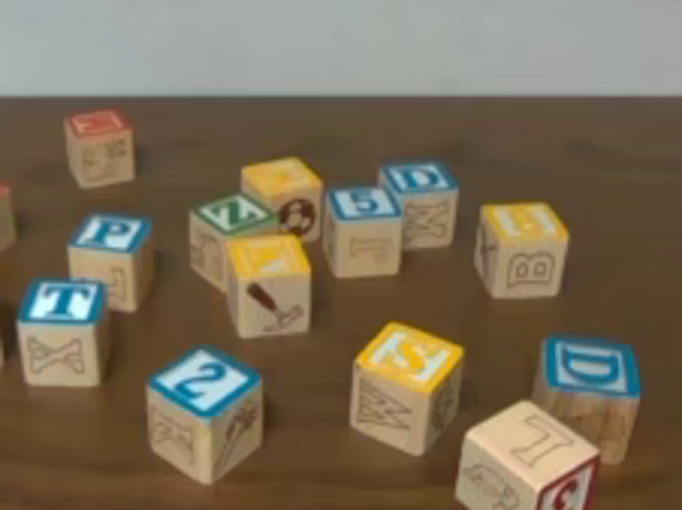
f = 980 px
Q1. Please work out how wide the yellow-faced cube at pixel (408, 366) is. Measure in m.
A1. ~0.040 m

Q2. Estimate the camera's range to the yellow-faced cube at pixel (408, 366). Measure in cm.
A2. ~34.3 cm

